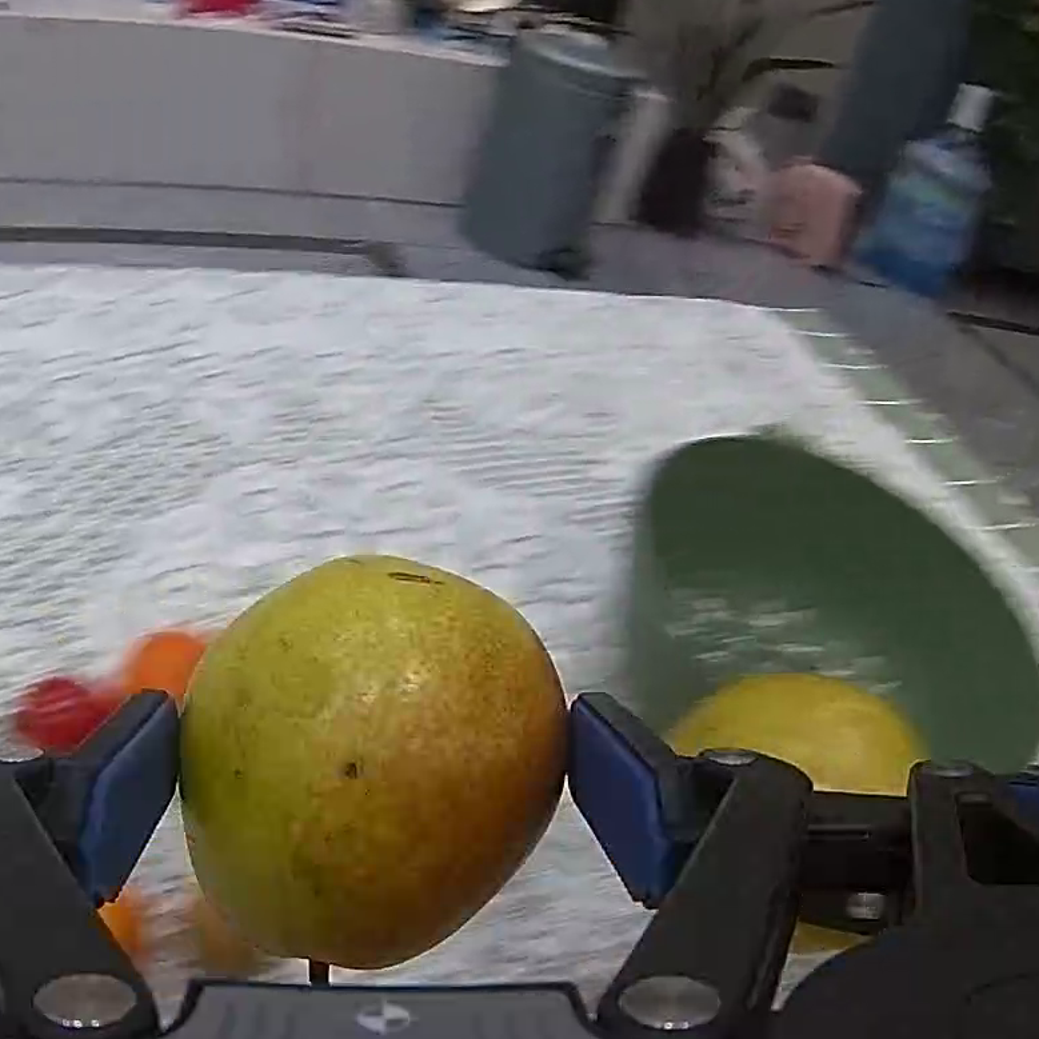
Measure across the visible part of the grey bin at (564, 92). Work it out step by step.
Actual span ≈ 23.2 cm
Opposite edges: (485, 130), (607, 165)
Span in pixels = √((607 - 485)² + (165 - 130)²) = 127 px
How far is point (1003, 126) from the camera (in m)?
2.25
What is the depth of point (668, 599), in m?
0.44
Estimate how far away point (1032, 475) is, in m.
1.69
